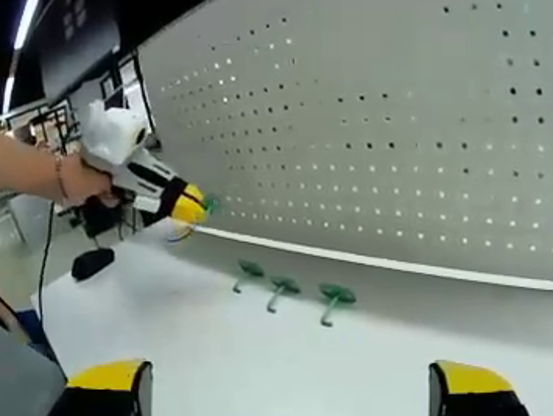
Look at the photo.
From the lens, point 10,293 is about 2159 millimetres away.
In this image, the depth of point 70,323 is roughly 407 millimetres.
For point 105,5 versus point 161,282, closer to the camera is point 161,282.
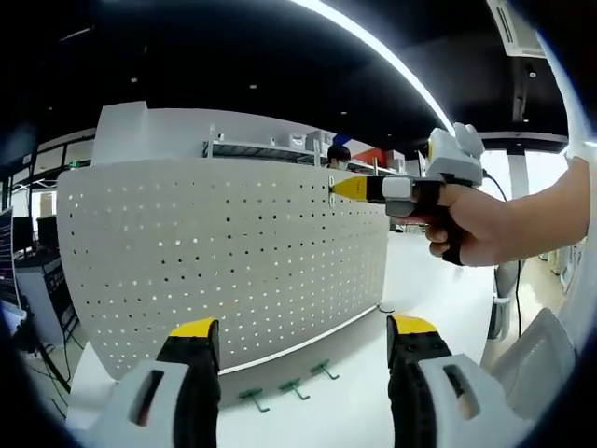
From the lens, point 271,390 is about 248 millimetres away.
In this image, the depth of point 337,68 is roughly 1899 millimetres.
For point 423,172 versus point 279,374, closer to the camera is point 279,374.
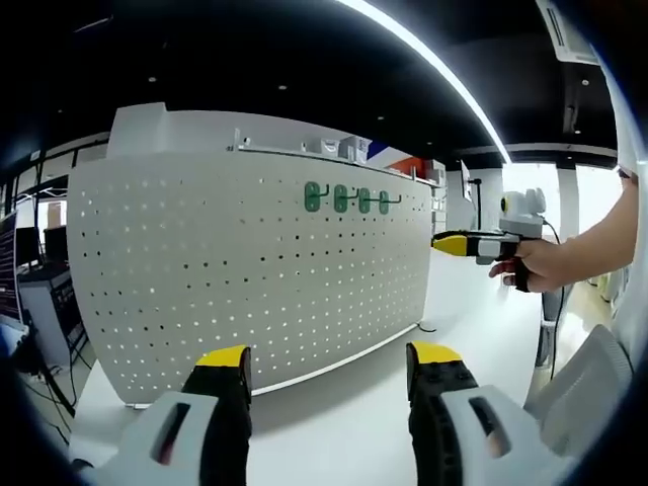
From the lens, point 492,215 is about 4284 millimetres away.
In this image, the depth of point 430,357 is roughly 85 millimetres.
For point 491,141 versus point 286,378, closer to the camera is point 286,378.
